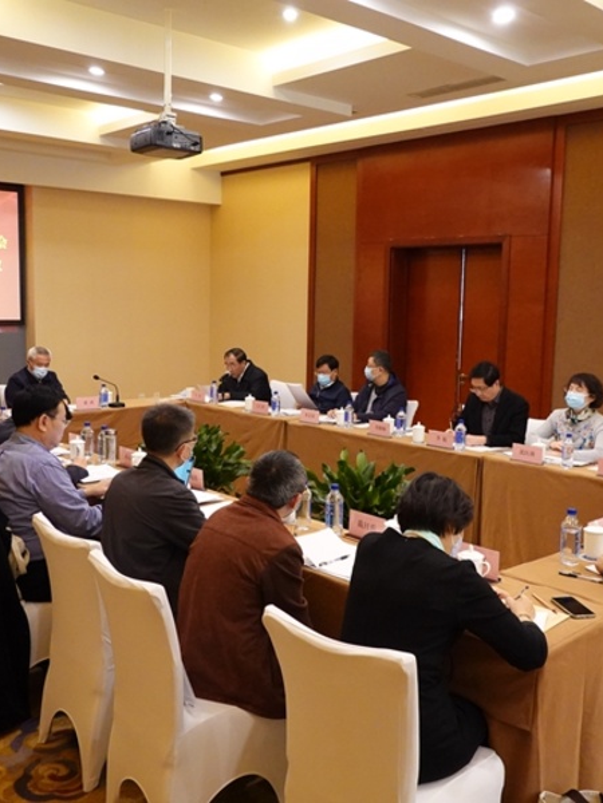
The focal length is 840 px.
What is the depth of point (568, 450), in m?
4.783
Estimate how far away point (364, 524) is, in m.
3.128
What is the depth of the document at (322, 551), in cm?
294.5
